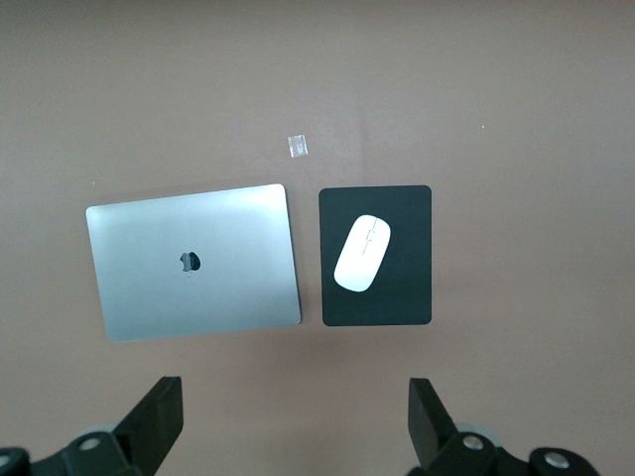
Q1. Compute the depth of the mat at pixel (407, 288) in camera coordinates.
A1. 56.9 centimetres

Q2. Compute the depth of pixel (207, 199) in camera coordinates.
A2. 55.6 centimetres

Q3. Compute the depth of pixel (230, 156) in camera coordinates.
A3. 56.0 centimetres

Q4. Compute the depth of pixel (266, 380) in camera coordinates.
A4. 59.5 centimetres

Q5. Compute the depth of pixel (260, 244) in camera coordinates.
A5. 55.9 centimetres

Q6. Compute the depth of pixel (292, 328) in camera coordinates.
A6. 58.4 centimetres

Q7. Estimate depth: pixel (455, 398).
A7. 58.5 centimetres

Q8. Estimate the distance between the camera and pixel (134, 219).
A8. 56.6 centimetres

